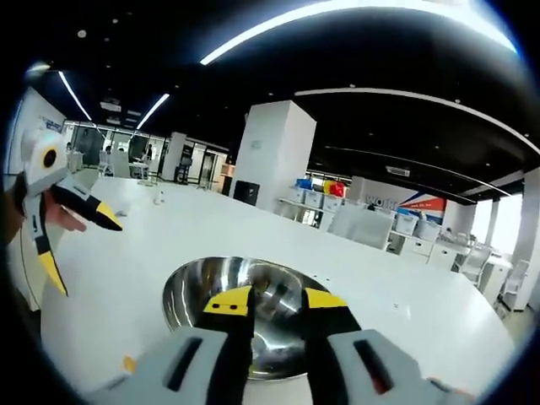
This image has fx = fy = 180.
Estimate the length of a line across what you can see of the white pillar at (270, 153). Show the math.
Real size ≈ 137.4 cm
Endpoints: (239, 146), (307, 162)
Size in the image = √((307 − 239)² + (162 − 146)²) = 70 px
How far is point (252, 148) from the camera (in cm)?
313.0
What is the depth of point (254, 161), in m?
3.084
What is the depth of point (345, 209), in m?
1.270
